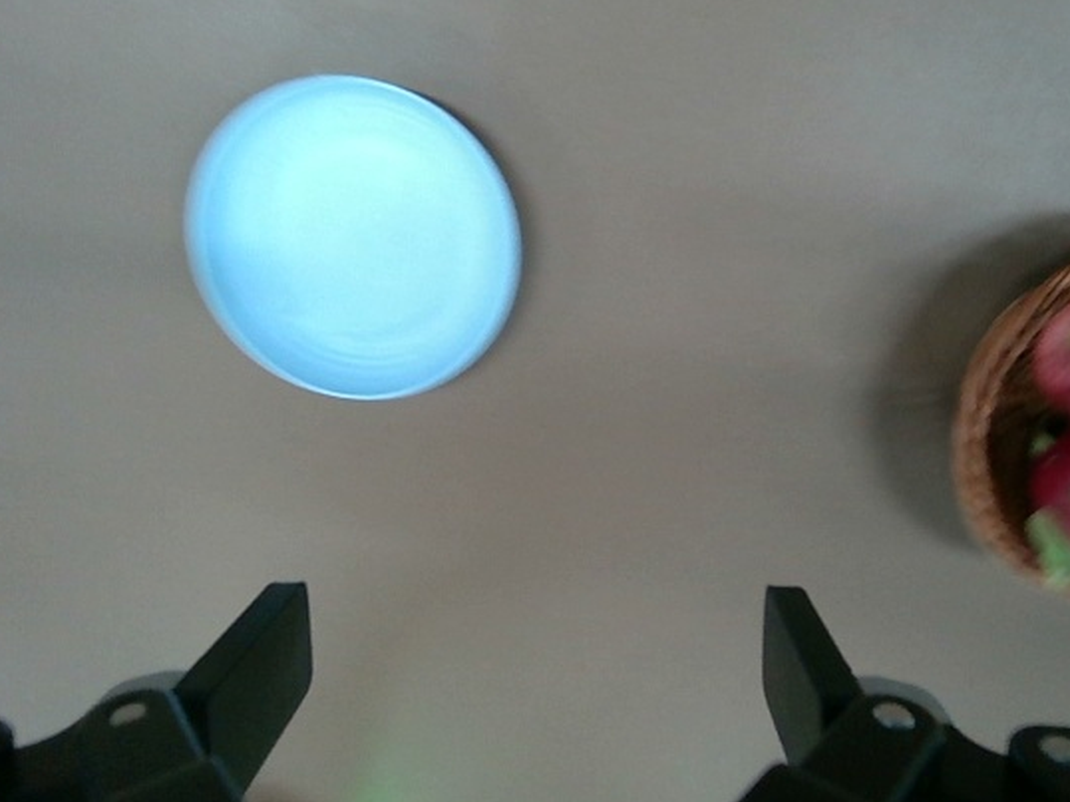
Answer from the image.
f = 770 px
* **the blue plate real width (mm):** 201
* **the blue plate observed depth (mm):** 484
